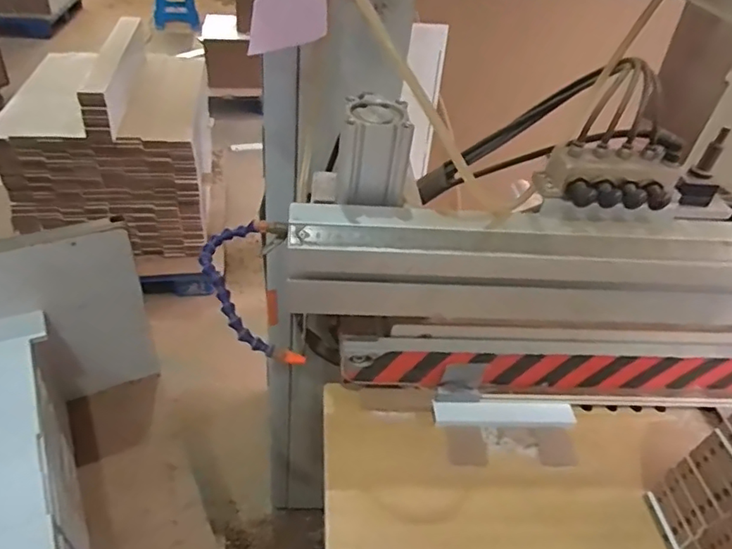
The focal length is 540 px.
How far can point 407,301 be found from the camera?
0.551 metres

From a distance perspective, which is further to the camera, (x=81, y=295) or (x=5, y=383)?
(x=81, y=295)

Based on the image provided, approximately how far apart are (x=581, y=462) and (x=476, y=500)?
13.1cm

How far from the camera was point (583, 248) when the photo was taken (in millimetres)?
522

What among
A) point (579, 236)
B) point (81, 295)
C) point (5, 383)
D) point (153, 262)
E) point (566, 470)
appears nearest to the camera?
point (579, 236)

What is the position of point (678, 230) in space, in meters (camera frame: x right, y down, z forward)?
(0.307, -0.043, 0.540)

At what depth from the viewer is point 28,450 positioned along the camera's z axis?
0.677 metres

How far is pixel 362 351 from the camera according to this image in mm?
591

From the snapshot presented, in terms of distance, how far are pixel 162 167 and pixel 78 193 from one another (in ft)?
0.926

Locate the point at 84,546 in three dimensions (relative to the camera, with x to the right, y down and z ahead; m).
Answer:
(-0.401, 0.387, 0.748)

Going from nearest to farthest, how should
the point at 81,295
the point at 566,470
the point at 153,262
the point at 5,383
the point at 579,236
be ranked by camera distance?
the point at 579,236
the point at 566,470
the point at 5,383
the point at 81,295
the point at 153,262

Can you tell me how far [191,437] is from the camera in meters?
1.598

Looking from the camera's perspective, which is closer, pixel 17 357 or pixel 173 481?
pixel 17 357

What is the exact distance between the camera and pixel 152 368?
1.069m

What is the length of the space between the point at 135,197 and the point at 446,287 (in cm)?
152.1

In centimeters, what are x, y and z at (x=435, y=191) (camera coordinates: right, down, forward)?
(9.0, -10.9, 70.5)

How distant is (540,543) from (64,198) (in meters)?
1.744

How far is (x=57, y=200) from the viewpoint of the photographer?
1737 mm

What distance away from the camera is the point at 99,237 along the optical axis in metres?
0.833

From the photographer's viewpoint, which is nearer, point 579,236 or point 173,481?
point 579,236

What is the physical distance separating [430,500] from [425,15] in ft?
5.014

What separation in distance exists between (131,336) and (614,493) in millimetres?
823

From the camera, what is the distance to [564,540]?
54.5cm
